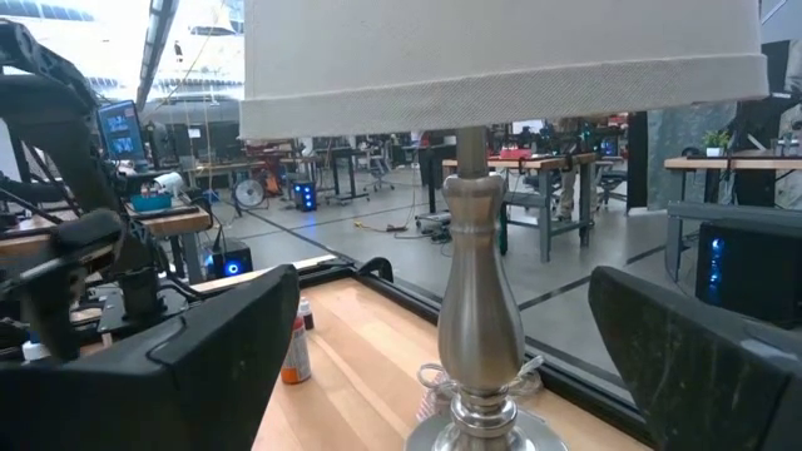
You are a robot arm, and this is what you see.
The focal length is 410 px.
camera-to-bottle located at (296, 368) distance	47.5 cm.
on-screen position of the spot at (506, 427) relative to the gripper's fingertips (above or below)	Below.
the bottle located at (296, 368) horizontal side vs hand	Left.
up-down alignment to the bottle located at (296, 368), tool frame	27.0 cm down.
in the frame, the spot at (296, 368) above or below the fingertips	Below.
